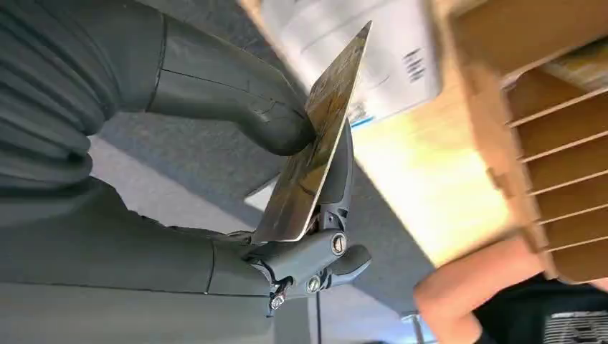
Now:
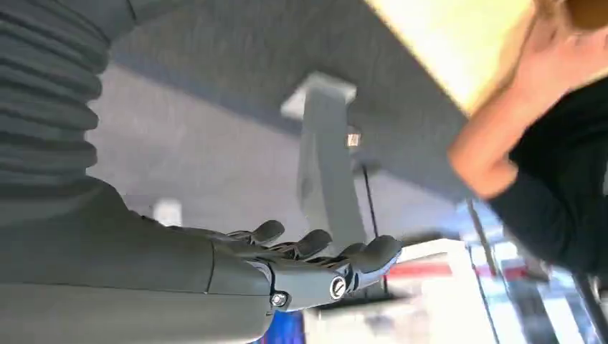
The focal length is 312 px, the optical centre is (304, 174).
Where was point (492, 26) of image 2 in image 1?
[466, 206]
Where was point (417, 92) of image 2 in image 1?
[377, 206]
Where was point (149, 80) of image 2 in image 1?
[117, 150]
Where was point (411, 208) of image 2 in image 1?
[357, 314]
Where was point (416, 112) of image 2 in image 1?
[374, 224]
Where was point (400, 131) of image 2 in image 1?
[357, 238]
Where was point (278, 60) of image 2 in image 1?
[253, 156]
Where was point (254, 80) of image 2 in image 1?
[226, 169]
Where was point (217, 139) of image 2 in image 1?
[172, 217]
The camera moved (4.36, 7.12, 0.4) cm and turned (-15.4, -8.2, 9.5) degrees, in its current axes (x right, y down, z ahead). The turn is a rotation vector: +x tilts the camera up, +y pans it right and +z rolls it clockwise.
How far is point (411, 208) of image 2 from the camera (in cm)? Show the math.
Same point in image 1: (357, 314)
Lens distortion: small
Corrected for the turn = (357, 314) rotated by (15.4, 8.2, -9.5) degrees = (414, 212)
Parallax in y = 212 - 208 = 4 px, too small to triangulate
Depth ~ 388.7 cm
